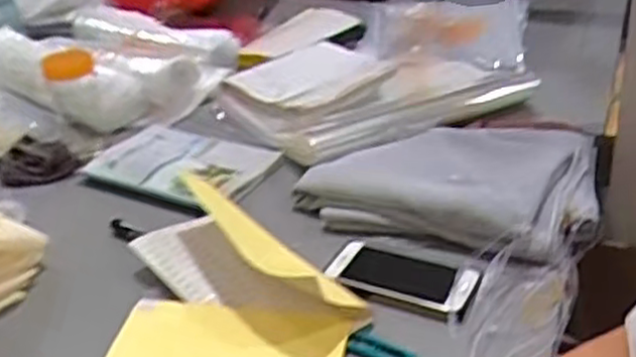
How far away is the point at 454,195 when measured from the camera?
758 mm

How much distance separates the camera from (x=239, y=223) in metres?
0.695

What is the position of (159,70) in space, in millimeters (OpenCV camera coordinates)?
(-212, -145, 1012)

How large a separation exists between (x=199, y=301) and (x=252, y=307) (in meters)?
0.053

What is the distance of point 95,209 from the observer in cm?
82.4

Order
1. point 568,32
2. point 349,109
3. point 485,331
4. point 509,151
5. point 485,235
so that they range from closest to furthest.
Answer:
point 485,331
point 485,235
point 509,151
point 349,109
point 568,32

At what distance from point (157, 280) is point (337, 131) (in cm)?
29.7

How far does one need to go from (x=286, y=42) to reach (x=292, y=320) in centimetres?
54.6

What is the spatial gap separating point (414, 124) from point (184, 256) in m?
0.324

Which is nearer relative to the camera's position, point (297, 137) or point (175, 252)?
point (175, 252)

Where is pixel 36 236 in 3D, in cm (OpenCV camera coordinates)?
(-27.2, 5.6, 73.0)

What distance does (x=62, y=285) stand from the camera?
0.727 m

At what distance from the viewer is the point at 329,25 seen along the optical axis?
1217 millimetres

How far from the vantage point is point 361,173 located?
807 millimetres

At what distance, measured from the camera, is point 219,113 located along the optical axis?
0.968 meters

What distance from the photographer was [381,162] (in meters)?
0.824

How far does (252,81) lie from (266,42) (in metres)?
0.074

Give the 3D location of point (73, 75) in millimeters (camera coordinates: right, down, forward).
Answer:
(-288, -122, 891)

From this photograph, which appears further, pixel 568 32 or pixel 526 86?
pixel 568 32

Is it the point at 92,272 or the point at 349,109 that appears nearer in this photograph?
the point at 92,272

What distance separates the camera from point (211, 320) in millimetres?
644

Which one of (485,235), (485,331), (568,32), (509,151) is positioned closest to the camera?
(485,331)

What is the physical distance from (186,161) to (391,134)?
0.796 ft
